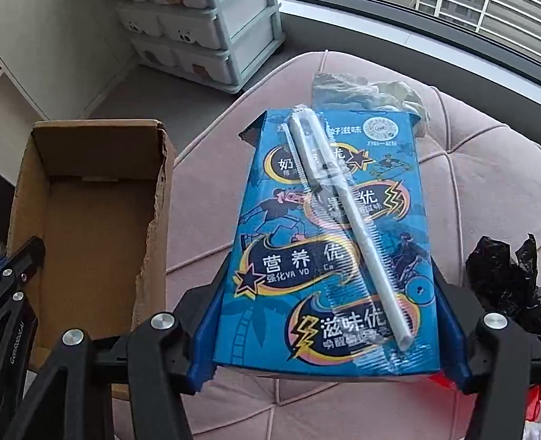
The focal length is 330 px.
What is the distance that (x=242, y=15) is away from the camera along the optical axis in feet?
3.224

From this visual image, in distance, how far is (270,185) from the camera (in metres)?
0.114

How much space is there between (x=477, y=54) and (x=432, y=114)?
93.4 centimetres

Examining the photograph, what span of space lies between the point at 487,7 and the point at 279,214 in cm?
141.0

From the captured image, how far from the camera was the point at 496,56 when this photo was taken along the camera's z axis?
0.853 m

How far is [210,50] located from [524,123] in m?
1.185

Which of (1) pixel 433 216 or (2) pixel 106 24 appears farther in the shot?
(2) pixel 106 24

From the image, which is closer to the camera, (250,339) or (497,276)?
(250,339)

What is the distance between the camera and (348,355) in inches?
3.18

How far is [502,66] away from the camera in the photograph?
2.807ft

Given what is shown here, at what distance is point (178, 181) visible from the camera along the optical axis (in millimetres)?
334

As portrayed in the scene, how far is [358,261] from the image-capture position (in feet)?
0.307

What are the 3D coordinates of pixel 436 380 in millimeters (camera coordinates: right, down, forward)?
(124, 134, 213)

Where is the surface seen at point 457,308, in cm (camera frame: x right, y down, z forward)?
(5.1, 2.7, 7.9)

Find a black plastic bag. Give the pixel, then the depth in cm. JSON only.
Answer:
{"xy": [513, 285], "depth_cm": 19.4}

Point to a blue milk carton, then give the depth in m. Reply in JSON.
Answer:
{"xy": [330, 238], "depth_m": 0.099}

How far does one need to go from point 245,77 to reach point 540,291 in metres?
1.198

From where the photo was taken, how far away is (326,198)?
4.19 inches

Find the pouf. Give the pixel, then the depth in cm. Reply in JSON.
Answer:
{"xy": [513, 180], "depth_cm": 26.3}

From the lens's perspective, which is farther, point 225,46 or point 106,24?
point 106,24
